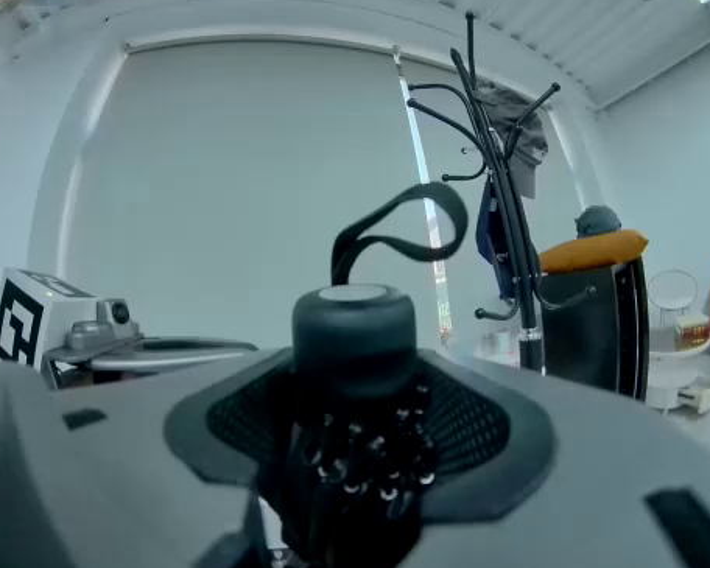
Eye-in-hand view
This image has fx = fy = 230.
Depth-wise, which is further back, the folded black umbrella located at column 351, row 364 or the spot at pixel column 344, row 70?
spot at pixel column 344, row 70
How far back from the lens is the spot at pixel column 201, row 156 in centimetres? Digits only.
81.0
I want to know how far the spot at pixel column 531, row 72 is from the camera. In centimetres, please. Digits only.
121.4
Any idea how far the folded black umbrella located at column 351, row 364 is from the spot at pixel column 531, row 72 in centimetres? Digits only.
265.2
